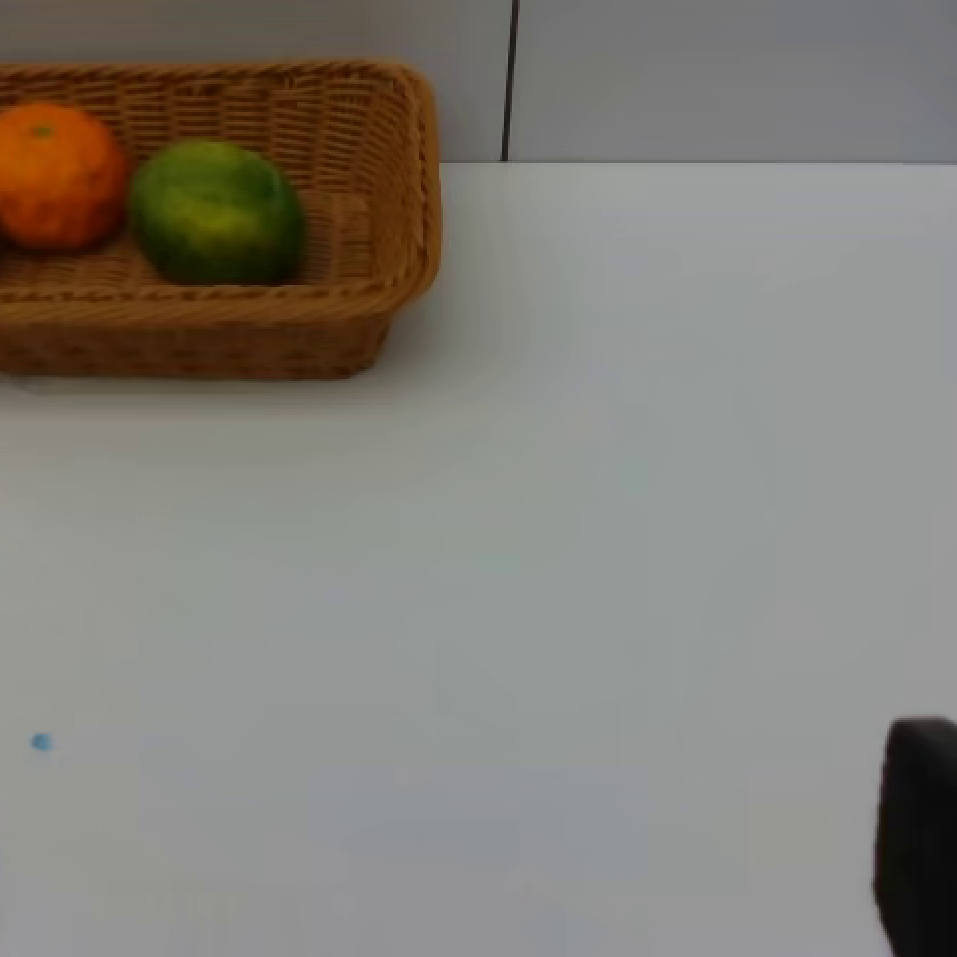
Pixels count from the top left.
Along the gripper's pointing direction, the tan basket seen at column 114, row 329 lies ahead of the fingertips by 39.1 centimeters.
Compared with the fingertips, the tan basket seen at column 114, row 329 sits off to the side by 11.8 centimeters to the left.
